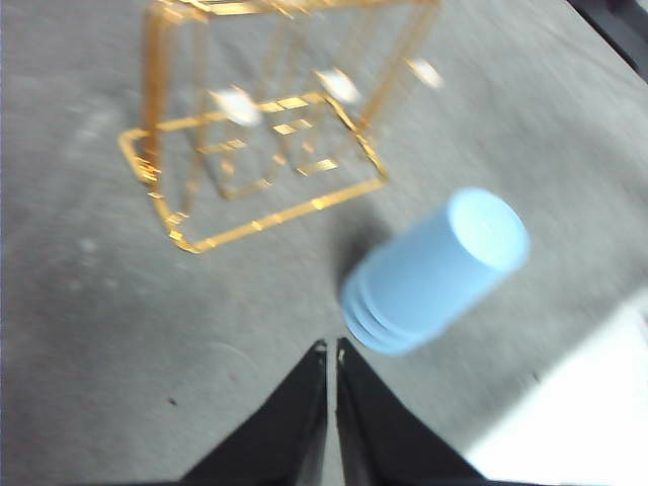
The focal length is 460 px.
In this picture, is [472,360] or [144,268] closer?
[144,268]

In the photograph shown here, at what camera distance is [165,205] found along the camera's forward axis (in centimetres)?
39.3

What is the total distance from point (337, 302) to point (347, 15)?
1.365 ft

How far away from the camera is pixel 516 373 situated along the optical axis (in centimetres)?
42.9

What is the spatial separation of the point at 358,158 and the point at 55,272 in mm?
303

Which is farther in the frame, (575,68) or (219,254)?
(575,68)

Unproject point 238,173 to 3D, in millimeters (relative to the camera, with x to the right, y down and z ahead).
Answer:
(-88, -66, 434)

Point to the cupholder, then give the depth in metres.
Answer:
[254, 163], 0.446 metres

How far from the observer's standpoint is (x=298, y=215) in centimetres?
43.4

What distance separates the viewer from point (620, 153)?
674mm

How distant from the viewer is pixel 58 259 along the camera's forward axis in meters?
0.344

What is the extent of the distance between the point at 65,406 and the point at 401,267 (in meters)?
0.242

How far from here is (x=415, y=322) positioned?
1.115 feet

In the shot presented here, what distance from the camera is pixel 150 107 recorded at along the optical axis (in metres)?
0.316

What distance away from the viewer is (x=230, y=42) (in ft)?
1.699

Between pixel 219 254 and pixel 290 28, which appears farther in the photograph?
pixel 290 28

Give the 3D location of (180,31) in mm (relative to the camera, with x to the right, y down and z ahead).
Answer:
(-163, -229, 500)

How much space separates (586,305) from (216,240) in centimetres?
39.7
